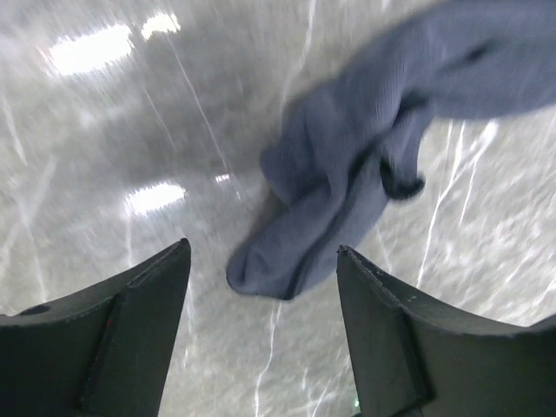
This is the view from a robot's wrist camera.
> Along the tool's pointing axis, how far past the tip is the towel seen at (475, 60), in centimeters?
14.6 centimeters
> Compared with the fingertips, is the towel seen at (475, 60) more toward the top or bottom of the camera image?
Top
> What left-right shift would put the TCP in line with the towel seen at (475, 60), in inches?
Right 5.5 inches
